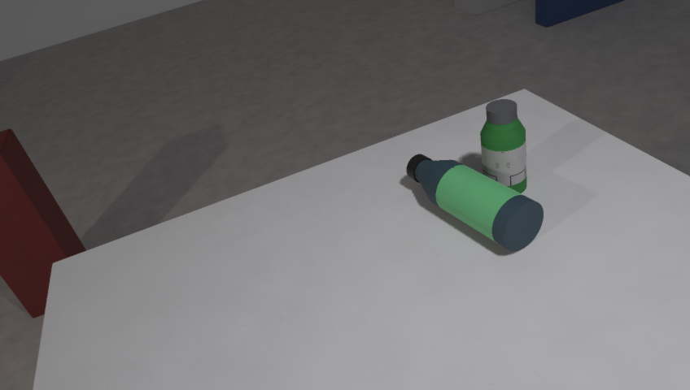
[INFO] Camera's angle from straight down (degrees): 56
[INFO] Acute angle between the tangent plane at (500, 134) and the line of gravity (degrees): 27
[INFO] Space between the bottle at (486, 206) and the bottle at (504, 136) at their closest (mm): 13
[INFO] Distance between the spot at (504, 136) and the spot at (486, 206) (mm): 83
